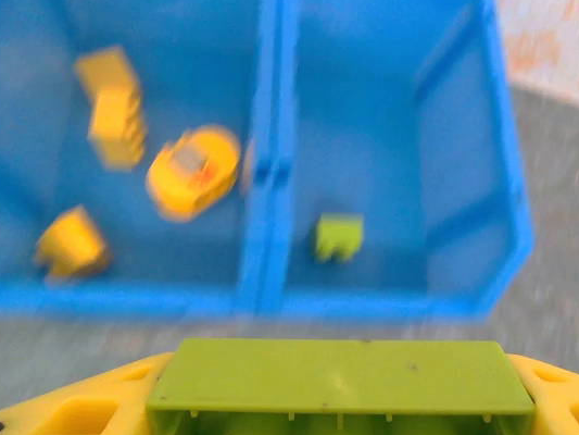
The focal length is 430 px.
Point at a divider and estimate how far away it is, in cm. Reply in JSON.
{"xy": [268, 123], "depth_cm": 22.7}
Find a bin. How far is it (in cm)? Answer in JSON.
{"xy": [476, 203], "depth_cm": 29.3}
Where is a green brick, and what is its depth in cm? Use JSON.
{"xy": [341, 377], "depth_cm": 8.0}
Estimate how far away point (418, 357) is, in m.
0.086
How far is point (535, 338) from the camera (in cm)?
35.7
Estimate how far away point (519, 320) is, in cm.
35.9
